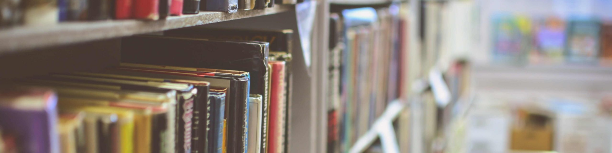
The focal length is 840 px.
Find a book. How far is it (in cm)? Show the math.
Pixel: (583, 40)
Opposite edges: (580, 61), (586, 19)
Size in the image = sqrt((586 - 580)^2 + (61 - 19)^2) = 42 px
Real size ≈ 25.0 cm
Distance from the camera = focal length * real size / size in the image = 840 * 25.0 / 42 = 500.0 cm
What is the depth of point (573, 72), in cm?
503.9
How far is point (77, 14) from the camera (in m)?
2.05
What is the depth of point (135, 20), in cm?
210.2
